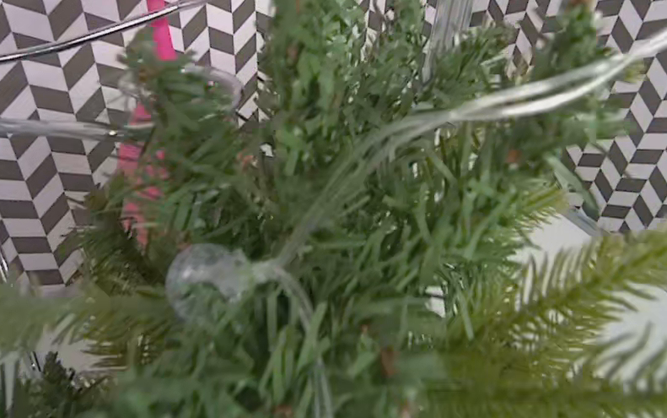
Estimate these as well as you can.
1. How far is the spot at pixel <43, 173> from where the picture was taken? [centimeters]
43.4 cm
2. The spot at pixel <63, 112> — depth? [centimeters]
42.2 cm
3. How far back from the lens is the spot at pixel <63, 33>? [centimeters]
37.5 cm
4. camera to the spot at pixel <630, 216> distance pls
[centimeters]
65.8 cm
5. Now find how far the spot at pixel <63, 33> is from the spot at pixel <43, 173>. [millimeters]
115 mm
